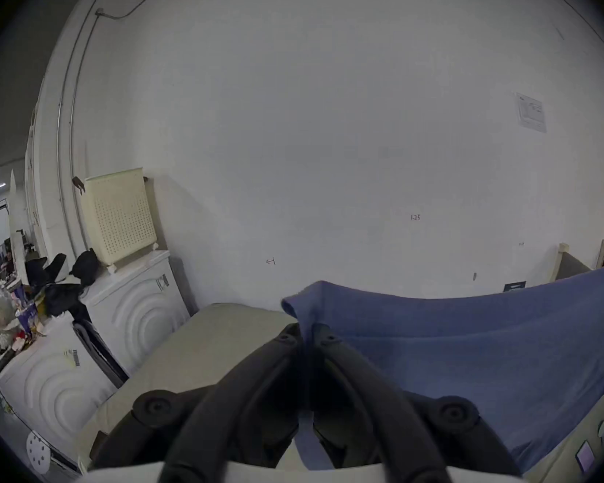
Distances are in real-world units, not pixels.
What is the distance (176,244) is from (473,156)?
5.174 feet

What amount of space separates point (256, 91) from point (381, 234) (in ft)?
2.637

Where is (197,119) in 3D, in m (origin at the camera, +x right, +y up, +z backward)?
(-0.526, 0.604, -0.829)

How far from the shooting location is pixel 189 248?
1.098m

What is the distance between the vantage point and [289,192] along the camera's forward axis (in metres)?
0.841

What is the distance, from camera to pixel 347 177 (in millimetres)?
759

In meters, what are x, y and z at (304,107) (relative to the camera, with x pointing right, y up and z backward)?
(0.004, 0.525, -0.706)

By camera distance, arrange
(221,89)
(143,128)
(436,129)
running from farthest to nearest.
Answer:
(143,128), (221,89), (436,129)

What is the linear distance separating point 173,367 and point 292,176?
3.058 ft

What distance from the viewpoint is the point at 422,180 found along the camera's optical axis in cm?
68.1

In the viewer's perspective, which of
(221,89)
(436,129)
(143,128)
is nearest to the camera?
(436,129)

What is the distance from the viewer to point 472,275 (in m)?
0.728

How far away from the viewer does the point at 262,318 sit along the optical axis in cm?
96.8

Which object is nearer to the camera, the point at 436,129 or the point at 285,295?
the point at 436,129

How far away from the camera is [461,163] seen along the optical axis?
608 millimetres

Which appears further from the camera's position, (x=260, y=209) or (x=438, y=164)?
(x=260, y=209)

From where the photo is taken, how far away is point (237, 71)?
705 mm

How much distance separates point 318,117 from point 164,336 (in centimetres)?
130.5

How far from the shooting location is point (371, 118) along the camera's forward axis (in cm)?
65.7

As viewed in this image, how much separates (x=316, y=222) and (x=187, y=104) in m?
0.902

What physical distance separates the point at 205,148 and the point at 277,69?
0.497 m

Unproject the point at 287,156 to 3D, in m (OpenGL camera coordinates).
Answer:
(-0.058, 0.343, -0.791)

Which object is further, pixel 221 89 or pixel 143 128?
pixel 143 128
